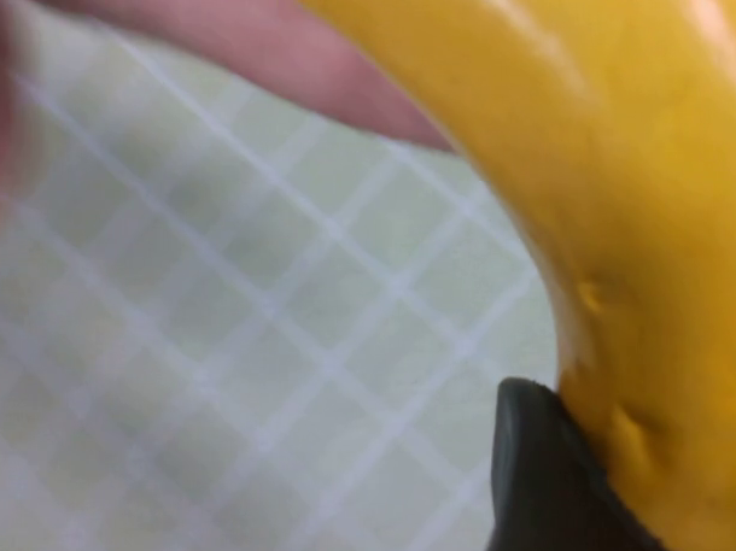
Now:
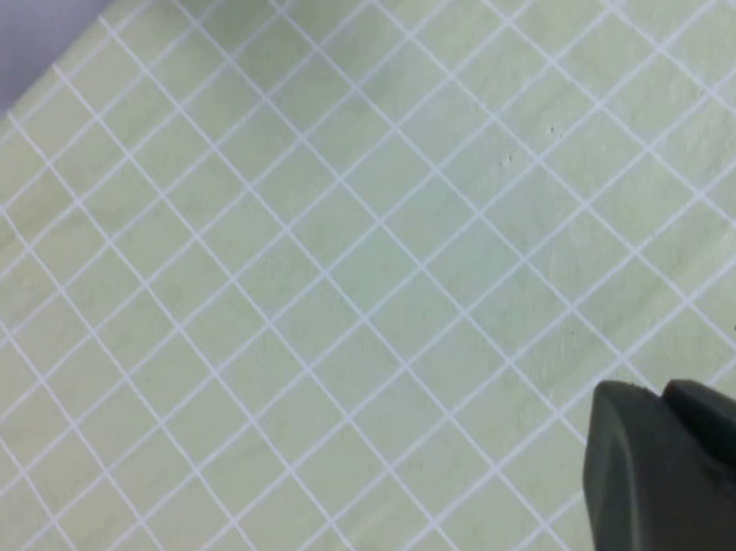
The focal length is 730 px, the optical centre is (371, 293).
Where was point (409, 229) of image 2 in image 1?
out of view
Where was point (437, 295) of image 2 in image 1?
out of view
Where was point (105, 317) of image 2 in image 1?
out of view
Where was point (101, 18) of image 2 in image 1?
out of view
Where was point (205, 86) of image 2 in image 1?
out of view
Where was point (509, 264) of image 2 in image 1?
out of view
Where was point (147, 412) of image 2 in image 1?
out of view
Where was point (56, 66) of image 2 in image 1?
out of view
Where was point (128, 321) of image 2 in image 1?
out of view
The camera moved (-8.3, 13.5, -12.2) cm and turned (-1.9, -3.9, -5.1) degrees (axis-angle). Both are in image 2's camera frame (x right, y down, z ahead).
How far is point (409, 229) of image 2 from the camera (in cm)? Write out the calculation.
Same point in image 1: out of view, so can't triangulate
Depth by eye: about 41.2 cm
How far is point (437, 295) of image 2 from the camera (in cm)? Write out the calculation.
Same point in image 1: out of view, so can't triangulate
Depth by eye: about 40.3 cm
